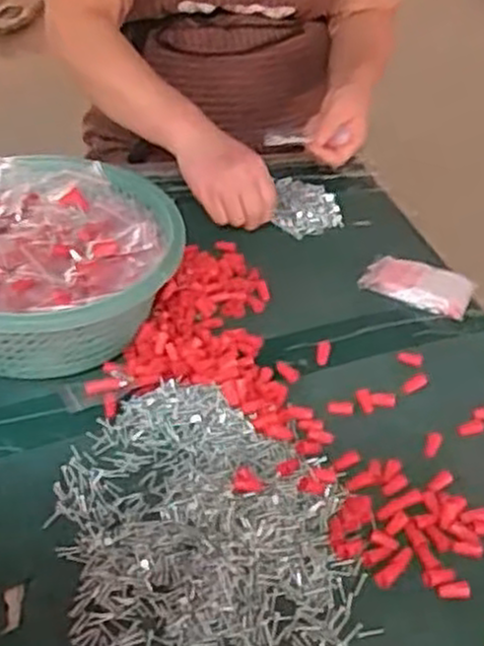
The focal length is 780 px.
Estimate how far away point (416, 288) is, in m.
0.853
